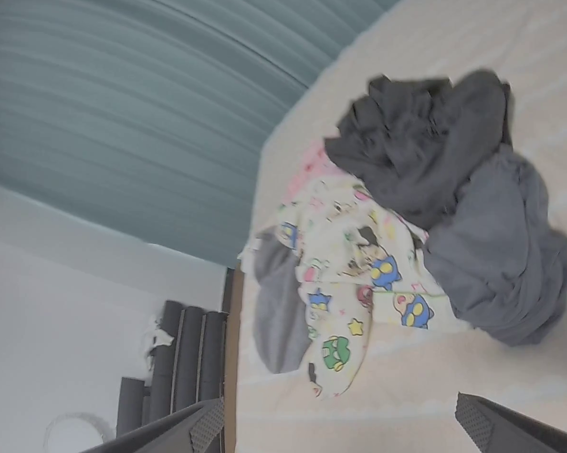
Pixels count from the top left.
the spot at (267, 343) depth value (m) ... 0.4
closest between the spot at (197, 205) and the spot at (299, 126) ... spot at (299, 126)
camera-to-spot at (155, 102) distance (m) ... 1.4
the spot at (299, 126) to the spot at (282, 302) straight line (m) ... 0.7
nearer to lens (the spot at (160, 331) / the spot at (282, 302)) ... spot at (282, 302)
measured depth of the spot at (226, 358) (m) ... 1.8
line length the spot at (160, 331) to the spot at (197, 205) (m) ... 1.0
